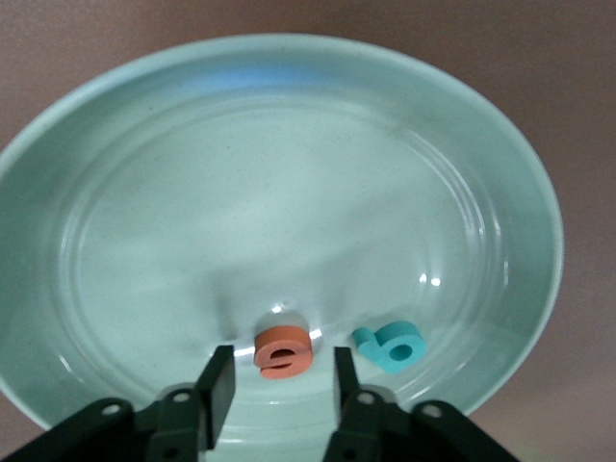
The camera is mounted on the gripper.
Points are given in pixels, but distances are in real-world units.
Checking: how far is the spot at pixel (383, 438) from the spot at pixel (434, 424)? Approximately 1.5 centimetres.
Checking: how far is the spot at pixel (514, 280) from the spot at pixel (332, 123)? Approximately 9.2 centimetres.
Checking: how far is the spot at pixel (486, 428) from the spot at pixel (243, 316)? Approximately 18.6 centimetres.
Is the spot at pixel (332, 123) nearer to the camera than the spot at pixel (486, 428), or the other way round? The spot at pixel (332, 123).
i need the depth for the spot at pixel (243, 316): Approximately 15.3 centimetres.
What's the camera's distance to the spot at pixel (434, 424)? Approximately 10.2 centimetres.
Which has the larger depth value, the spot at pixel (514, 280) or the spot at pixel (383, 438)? The spot at pixel (514, 280).
